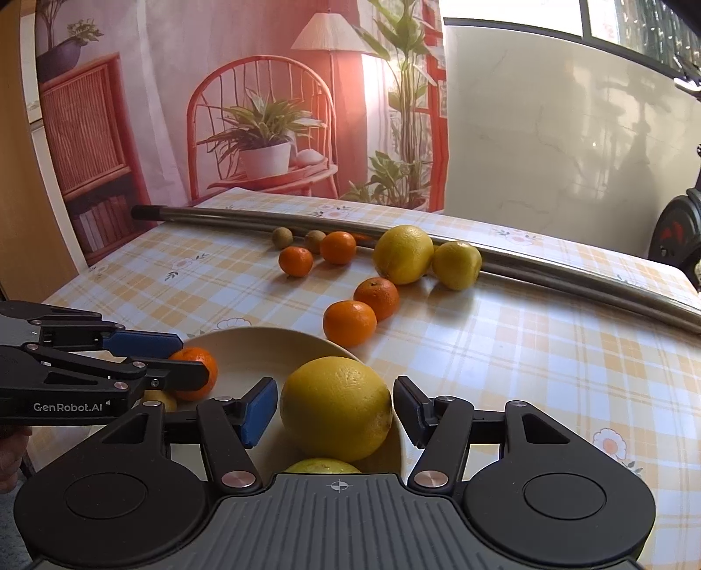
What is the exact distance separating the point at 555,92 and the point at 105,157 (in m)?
1.474

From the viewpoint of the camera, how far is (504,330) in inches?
9.81

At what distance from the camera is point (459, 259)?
27.6 cm

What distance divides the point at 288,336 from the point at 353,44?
0.906 meters

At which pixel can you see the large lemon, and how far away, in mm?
[335,406], 119 mm

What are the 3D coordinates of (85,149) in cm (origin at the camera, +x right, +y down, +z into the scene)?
(-55.3, -34.8, 50.5)

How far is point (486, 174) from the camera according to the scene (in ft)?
3.845

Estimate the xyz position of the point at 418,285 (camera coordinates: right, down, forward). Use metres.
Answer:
(0.080, -0.021, 0.311)

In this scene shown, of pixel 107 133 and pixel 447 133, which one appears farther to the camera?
pixel 447 133

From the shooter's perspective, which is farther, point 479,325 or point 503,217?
point 503,217

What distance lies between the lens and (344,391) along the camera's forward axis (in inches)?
4.79

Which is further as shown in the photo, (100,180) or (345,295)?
(100,180)

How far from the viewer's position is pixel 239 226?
0.449 metres

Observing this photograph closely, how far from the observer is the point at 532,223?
1.188m

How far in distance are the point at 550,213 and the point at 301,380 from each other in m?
1.420

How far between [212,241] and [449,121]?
105.9 cm

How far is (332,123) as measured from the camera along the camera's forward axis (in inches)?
32.19

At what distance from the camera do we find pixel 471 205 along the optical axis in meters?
1.275
